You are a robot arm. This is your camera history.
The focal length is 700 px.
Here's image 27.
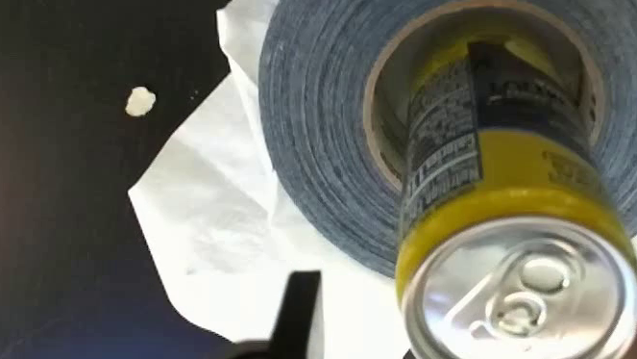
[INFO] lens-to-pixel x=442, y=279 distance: 15.5 cm
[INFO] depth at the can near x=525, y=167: 15.2 cm
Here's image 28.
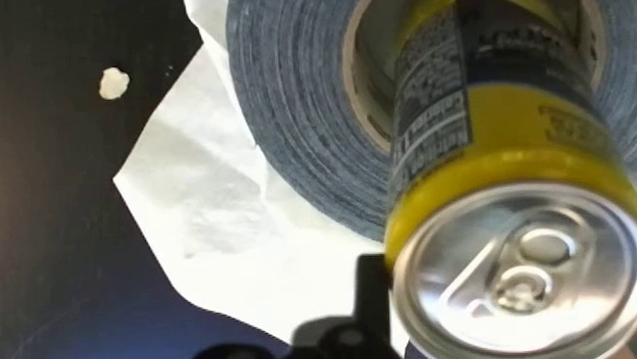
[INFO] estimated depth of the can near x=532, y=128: 13.5 cm
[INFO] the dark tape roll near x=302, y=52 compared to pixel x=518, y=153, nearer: Pixel x=518, y=153
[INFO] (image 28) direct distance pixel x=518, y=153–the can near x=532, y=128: 0.9 cm
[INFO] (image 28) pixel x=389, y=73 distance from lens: 22.8 cm
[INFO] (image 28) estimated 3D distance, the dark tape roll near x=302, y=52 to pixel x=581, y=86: 9.8 cm
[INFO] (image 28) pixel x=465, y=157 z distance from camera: 13.5 cm
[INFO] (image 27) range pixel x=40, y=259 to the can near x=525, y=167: 28.2 cm
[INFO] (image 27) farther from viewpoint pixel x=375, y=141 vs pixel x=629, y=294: Pixel x=375, y=141
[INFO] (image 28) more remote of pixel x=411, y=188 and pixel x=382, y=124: Pixel x=382, y=124
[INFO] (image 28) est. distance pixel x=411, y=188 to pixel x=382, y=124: 10.0 cm
